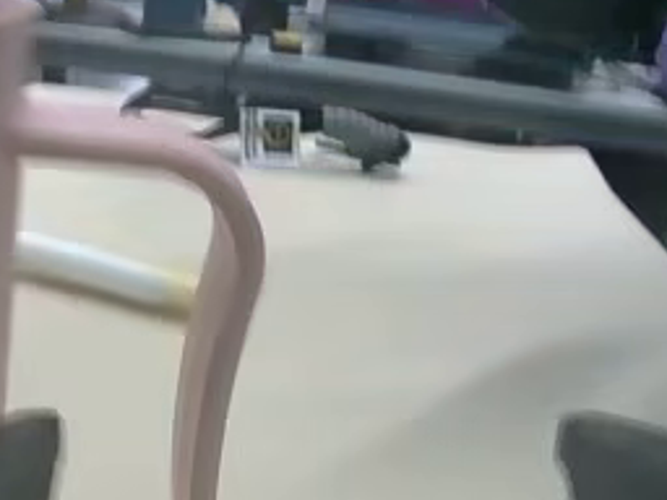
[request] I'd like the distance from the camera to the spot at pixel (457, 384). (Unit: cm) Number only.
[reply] 27.5
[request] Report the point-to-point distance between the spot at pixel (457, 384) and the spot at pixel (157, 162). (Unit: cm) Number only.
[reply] 18.1
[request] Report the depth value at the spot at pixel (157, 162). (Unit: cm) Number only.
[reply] 10.7
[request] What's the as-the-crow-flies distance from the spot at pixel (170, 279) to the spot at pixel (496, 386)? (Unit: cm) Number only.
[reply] 9.7
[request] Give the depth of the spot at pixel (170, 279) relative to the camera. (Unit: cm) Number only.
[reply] 29.8
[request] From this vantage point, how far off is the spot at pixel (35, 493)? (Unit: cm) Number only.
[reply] 8.5
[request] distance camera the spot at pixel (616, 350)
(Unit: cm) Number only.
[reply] 32.7
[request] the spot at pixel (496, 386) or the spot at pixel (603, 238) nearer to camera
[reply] spot at pixel (496, 386)
